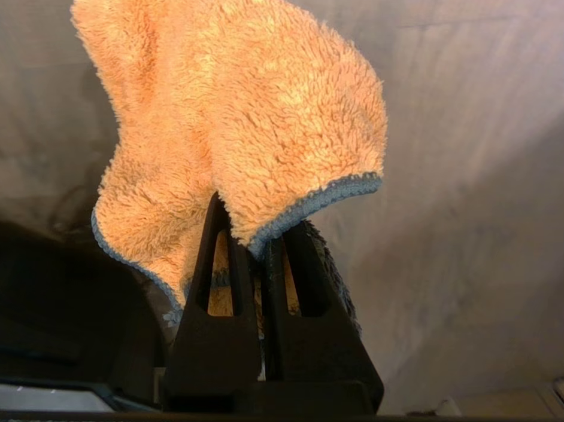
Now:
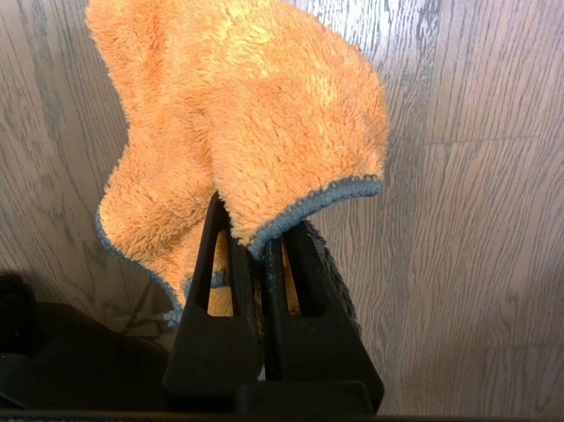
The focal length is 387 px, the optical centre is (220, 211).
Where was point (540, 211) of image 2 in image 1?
[505, 101]
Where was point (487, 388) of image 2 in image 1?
[428, 268]
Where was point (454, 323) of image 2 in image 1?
[407, 215]
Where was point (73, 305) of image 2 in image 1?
[17, 222]
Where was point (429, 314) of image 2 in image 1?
[384, 208]
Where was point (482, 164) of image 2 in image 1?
[457, 50]
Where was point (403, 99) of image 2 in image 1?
out of view
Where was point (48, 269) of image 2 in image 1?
out of view
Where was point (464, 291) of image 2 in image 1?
[420, 185]
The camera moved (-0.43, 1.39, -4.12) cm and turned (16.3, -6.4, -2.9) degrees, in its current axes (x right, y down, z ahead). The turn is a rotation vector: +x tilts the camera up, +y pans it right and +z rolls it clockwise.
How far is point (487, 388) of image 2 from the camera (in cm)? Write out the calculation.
In image 1: (428, 268)
Lens distortion: small
Corrected for the turn = (428, 268) rotated by (-16.3, 6.4, 2.9) degrees = (505, 412)
Disparity in y = 412 - 388 = 24 px
Pixels from centre = 412 - 211 = 201 px
Depth = (focal length * move down - pixels from centre * move ahead) / disparity = (387 * 1.39 - 201 * (-4.12)) / 24 = (537.93 - (-828.12)) / 24 = 1366.05 / 24 = 56.9 cm
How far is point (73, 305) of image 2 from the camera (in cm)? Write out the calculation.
In image 1: (17, 222)
Lens distortion: small
Corrected for the turn = (17, 222) rotated by (-16.3, 6.4, 2.9) degrees = (59, 323)
Disparity in y = 323 - 305 = 18 px
Pixels from centre = 323 - 211 = 112 px
Depth = (focal length * move down - pixels from centre * move ahead) / disparity = (387 * 1.39 - 112 * (-4.12)) / 18 = (537.93 - (-461.44)) / 18 = 999.37 / 18 = 55.5 cm
